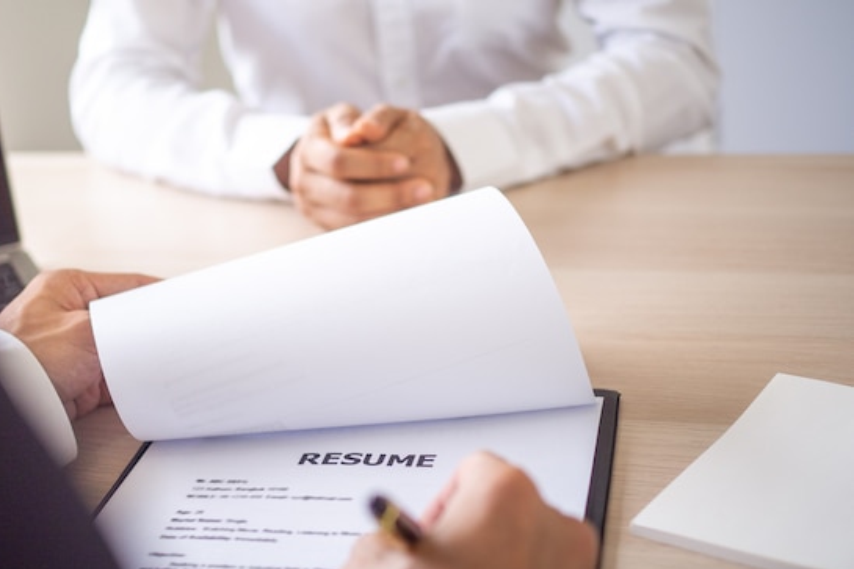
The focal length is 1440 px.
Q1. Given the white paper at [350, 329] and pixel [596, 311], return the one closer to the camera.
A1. the white paper at [350, 329]

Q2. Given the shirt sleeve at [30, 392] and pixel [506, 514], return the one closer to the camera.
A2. pixel [506, 514]

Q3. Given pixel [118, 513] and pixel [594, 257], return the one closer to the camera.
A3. pixel [118, 513]

